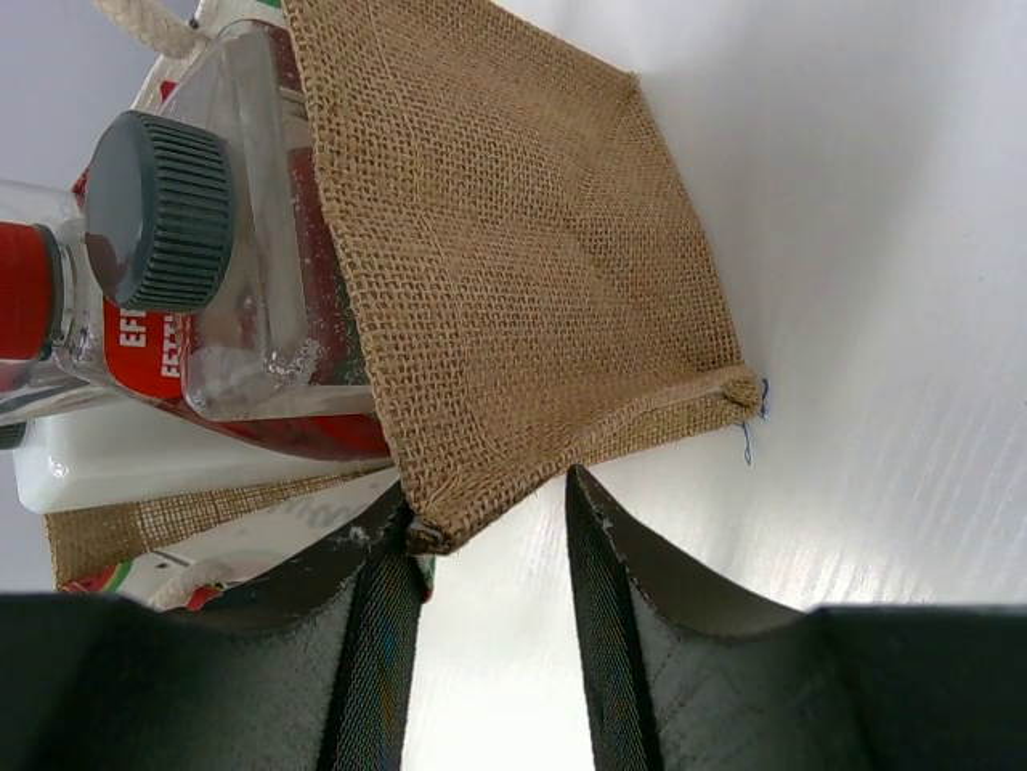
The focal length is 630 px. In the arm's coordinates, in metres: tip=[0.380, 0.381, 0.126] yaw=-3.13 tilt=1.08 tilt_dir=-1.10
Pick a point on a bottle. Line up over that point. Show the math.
Bottle: at (58, 320)
Where the gripper would land: (680, 456)
Offset right in the picture: about -0.071 m
Offset up in the picture: about 0.034 m
Picture right, in the arm's axes = (cos(yaw), sin(yaw)) = (cos(-3.13), sin(-3.13)) = (-1.000, -0.012)
Picture up, in the arm's axes = (-sin(yaw), cos(yaw)) = (0.012, -1.000)
Move = offset right * picture right + offset up * picture up = -0.071 * (-1.000, -0.012) + 0.034 * (0.012, -1.000) = (0.071, -0.033) m
Goal = tip + move = (0.380, 0.381) + (0.071, -0.033) = (0.451, 0.348) m
Distance to move = sqrt(0.071^2 + (-0.033)^2) = 0.078 m
Already lined up (within 0.02 m)? 0.078 >= 0.02, so no
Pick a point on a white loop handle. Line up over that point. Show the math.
White loop handle: at (162, 23)
Where the gripper would land: (680, 456)
Offset right in the picture: about -0.060 m
Offset up in the picture: about 0.106 m
Picture right, in the arm's axes = (cos(yaw), sin(yaw)) = (cos(-3.13), sin(-3.13)) = (-1.000, -0.012)
Picture up, in the arm's axes = (-sin(yaw), cos(yaw)) = (0.012, -1.000)
Move = offset right * picture right + offset up * picture up = -0.060 * (-1.000, -0.012) + 0.106 * (0.012, -1.000) = (0.061, -0.105) m
Goal = tip + move = (0.380, 0.381) + (0.061, -0.105) = (0.441, 0.276) m
Distance to move = sqrt(0.061^2 + (-0.105)^2) = 0.121 m
Already lined up (within 0.02 m)? 0.121 >= 0.02, so no
